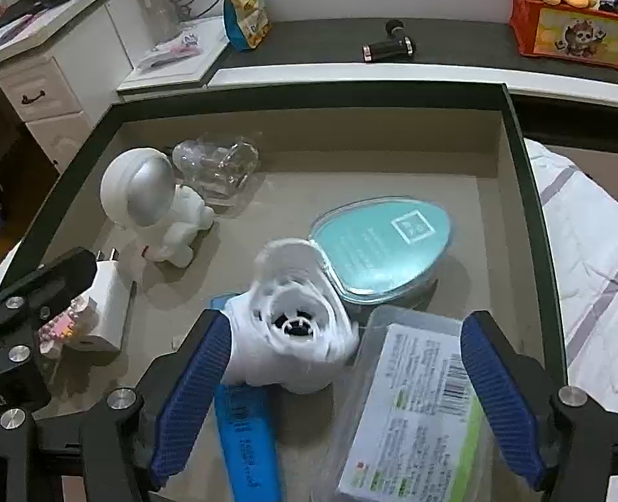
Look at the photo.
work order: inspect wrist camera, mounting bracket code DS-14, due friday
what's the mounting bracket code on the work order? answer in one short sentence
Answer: the mounting bracket code is DS-14.
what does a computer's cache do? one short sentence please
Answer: it keeps often-used data close by so it can be fetched faster.
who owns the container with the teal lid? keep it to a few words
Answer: can't tell from the photo
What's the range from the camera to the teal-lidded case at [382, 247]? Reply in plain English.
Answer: Around 18.1 cm.
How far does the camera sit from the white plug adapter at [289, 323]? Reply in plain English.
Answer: 15.7 cm, roughly.
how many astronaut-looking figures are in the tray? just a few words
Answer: just one
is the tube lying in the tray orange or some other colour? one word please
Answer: blue
